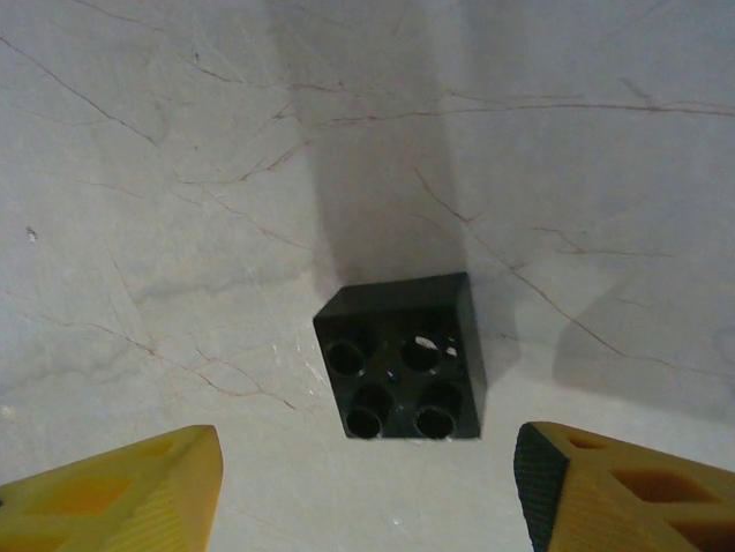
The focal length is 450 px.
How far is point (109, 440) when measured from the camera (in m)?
0.17

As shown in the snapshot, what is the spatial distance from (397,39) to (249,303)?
0.08 metres

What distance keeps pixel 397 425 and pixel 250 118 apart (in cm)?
7.9

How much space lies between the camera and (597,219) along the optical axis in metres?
0.09

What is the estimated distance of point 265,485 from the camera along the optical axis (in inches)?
5.95

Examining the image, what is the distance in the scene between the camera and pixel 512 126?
0.300ft

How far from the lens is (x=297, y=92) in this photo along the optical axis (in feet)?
0.34

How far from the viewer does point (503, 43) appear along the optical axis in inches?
3.42

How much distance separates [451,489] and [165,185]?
11.6 cm

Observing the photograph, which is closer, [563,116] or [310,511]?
[563,116]

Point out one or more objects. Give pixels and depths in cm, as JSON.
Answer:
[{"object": "black lego", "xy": [402, 358], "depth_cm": 9.3}]

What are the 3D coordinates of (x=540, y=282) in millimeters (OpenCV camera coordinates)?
(38, 1, 100)

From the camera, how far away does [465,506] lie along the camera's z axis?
128mm

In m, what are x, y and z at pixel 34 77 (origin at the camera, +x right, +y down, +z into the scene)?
(-0.092, -0.055, 0.123)

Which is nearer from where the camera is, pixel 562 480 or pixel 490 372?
pixel 562 480

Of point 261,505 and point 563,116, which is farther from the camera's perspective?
point 261,505

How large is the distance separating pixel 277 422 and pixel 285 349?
27 mm

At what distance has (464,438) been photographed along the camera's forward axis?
3.82 inches
